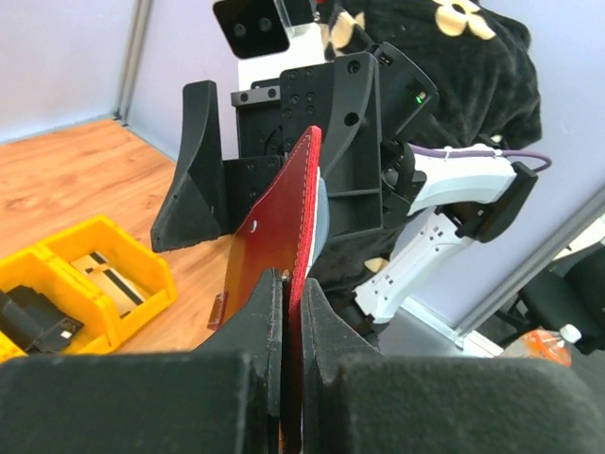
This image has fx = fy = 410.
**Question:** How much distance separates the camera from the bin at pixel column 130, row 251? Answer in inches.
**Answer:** That's 25.6 in.

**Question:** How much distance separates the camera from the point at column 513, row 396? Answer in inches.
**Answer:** That's 1.3 in.

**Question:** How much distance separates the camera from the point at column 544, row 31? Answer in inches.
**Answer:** That's 26.8 in.

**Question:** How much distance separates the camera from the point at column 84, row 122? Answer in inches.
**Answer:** That's 37.6 in.

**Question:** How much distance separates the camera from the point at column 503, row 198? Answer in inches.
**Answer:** That's 20.3 in.

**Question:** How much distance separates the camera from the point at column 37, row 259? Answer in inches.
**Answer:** That's 21.6 in.

